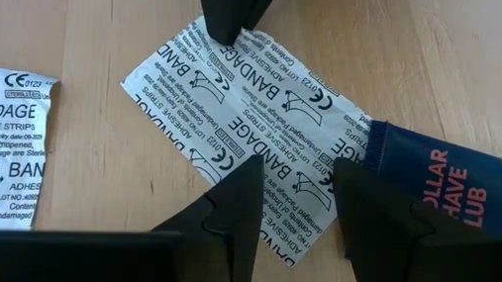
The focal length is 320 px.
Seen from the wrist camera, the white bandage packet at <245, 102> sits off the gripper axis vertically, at 2.0 cm up.
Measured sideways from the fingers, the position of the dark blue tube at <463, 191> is 4.8 cm right.
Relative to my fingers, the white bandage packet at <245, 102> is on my left.
